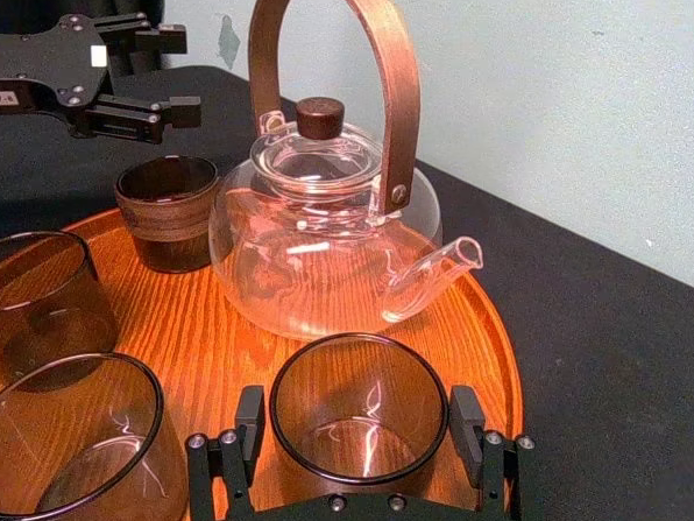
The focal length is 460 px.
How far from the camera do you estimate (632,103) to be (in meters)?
0.314

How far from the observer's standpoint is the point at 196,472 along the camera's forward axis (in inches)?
5.61

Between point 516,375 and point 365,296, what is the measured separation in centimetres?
8.6

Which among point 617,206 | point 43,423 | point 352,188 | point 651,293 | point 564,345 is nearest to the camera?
point 43,423

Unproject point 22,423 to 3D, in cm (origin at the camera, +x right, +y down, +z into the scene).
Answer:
(-12.6, 6.3, 17.5)

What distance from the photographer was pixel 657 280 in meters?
0.324

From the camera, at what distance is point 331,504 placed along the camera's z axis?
0.401 ft

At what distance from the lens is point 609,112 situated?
327mm

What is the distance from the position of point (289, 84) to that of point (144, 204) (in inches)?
15.91

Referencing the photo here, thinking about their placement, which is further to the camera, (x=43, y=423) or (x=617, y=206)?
(x=617, y=206)

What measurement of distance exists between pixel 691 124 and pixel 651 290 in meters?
0.111

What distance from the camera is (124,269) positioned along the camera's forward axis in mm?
322

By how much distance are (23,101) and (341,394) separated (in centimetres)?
25.1

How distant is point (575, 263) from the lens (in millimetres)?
339

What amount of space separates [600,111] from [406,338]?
0.728 ft

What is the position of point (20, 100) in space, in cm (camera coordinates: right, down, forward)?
(-19.2, -9.4, 26.5)

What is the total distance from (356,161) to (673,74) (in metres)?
0.217

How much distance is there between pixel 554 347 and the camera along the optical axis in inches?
10.72

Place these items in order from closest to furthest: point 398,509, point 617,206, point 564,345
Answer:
point 398,509, point 564,345, point 617,206

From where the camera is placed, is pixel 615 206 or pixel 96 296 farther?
pixel 615 206

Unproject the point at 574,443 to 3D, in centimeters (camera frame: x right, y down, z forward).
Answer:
(11.1, 8.9, 22.2)

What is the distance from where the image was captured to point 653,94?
303 millimetres

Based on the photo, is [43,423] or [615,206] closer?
[43,423]
